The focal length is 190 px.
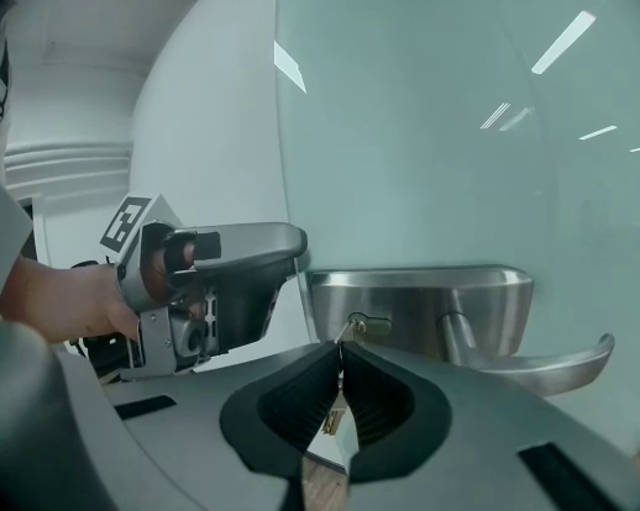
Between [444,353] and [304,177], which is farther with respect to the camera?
[304,177]

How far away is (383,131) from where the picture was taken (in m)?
0.123

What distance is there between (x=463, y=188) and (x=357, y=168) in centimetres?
8.3

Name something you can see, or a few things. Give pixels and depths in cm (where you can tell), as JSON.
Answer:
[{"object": "lever handle", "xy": [546, 367]}, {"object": "keyhole cylinder", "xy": [370, 327], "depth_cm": 14.7}]

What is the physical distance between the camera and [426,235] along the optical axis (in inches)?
4.93

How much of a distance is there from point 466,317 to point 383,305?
2.45 inches

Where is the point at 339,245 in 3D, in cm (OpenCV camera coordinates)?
(1.6, -0.9, 15.6)

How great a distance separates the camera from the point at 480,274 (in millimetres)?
103

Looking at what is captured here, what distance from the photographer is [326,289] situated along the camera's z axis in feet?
0.506

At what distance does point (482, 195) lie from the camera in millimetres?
103

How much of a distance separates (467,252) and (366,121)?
5.11 inches

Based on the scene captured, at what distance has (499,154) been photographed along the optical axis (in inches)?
3.57

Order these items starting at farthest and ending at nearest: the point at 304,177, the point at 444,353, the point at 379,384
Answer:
the point at 304,177 → the point at 444,353 → the point at 379,384

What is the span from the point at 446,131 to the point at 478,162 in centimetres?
3.3

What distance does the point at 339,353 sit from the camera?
0.332 feet

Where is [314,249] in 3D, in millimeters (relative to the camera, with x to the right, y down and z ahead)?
(-5, -5, 165)

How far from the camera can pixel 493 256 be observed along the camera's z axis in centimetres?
10.6

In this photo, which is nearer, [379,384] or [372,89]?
[379,384]
